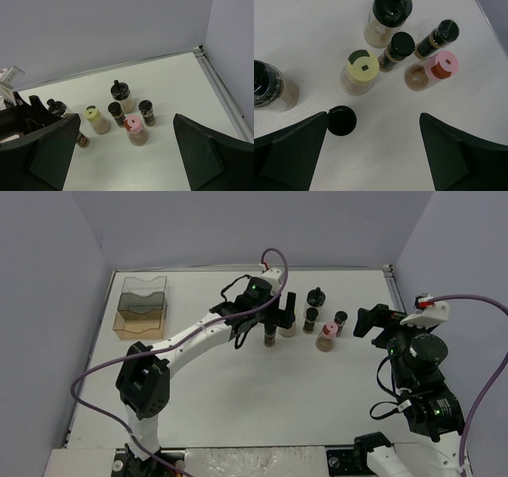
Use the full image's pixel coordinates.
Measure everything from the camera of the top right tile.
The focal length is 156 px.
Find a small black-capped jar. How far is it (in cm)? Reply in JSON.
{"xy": [342, 120], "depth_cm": 20.5}
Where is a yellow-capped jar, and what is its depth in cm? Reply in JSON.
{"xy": [360, 69], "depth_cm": 21.7}
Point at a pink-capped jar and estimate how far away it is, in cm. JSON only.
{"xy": [438, 67], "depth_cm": 25.3}
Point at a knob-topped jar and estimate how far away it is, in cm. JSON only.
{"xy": [389, 16], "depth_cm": 23.6}
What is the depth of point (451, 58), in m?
0.260
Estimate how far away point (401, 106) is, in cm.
34.0
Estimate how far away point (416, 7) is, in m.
0.379
